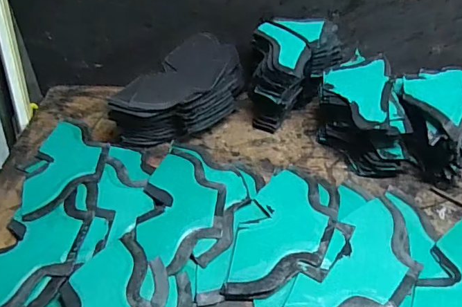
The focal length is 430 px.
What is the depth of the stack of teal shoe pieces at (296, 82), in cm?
58.8
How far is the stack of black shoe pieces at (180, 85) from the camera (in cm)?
58.1
